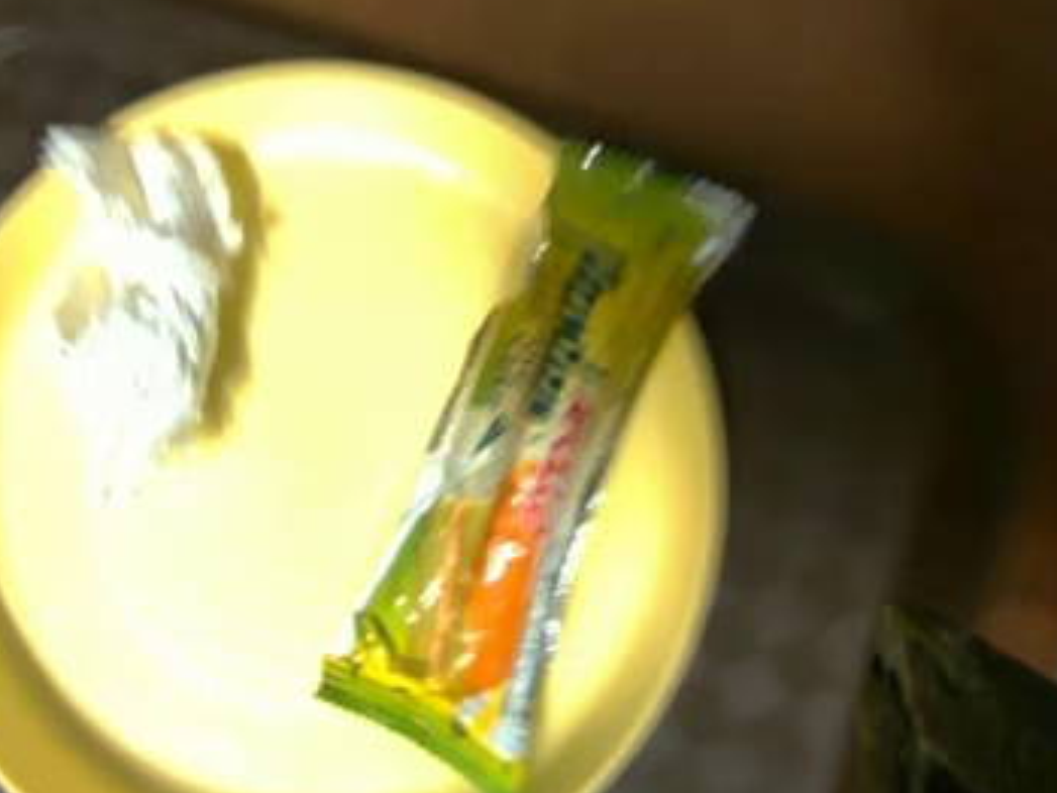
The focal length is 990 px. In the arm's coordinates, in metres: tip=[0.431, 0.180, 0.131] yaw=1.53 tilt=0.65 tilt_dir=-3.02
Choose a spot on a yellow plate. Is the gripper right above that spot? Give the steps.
Yellow plate: pixel (162, 609)
Spot straight below the gripper: (474, 606)
Gap right in the picture ≈ -0.075 m
Gap up in the picture ≈ -0.003 m
Picture right, in the arm's axes = (cos(yaw), sin(yaw)) = (cos(1.53), sin(1.53)) = (0.041, 0.999)
Picture up, in the arm's axes = (-sin(yaw), cos(yaw)) = (-0.999, 0.041)
Move = gap right × picture right + gap up × picture up = -0.075 × (0.041, 0.999) + (-0.003) × (-0.999, 0.041) = (0.000, -0.075) m
Goal = tip + move = (0.431, 0.180) + (0.000, -0.075) = (0.431, 0.105) m
Distance to move = √(0.000² + (-0.075)²) = 0.075 m
Lined up (within 0.02 m)? 0.075 ≥ 0.02, so no
